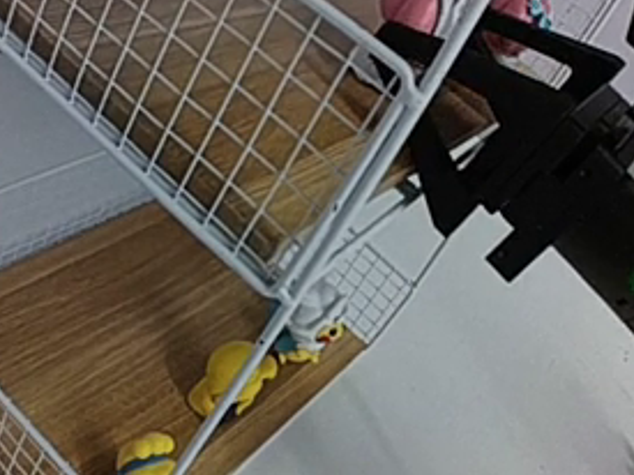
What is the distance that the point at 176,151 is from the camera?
0.771ft

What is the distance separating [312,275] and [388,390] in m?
0.380

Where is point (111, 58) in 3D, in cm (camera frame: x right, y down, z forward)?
(-6.9, -6.0, 25.5)

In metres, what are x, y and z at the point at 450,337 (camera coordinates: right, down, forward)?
(0.115, 0.086, 0.663)

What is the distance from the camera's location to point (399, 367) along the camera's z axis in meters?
0.606

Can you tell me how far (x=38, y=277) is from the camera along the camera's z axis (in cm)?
48.1

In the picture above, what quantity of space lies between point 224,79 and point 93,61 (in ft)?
0.167

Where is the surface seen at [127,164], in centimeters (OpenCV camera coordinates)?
(-5.9, -2.3, 24.0)

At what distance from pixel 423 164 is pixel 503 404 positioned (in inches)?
15.51

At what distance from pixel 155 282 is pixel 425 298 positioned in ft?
0.856

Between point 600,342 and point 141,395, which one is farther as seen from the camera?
point 600,342

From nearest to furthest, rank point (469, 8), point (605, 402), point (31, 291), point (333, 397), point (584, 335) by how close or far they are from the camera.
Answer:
point (469, 8) < point (31, 291) < point (333, 397) < point (605, 402) < point (584, 335)

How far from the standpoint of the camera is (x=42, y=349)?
0.444 metres

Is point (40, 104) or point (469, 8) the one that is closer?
point (469, 8)

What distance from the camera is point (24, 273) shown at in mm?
480

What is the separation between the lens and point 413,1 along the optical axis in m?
0.302

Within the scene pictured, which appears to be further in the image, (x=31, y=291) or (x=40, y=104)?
(x=40, y=104)

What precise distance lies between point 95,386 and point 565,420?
1.356 ft

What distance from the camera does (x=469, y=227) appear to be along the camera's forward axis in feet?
2.691

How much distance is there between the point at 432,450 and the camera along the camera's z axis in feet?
1.825

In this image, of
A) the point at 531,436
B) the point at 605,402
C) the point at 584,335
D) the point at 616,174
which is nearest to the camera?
the point at 616,174

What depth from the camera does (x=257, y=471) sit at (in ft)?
1.548

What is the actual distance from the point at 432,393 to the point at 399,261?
0.487 ft
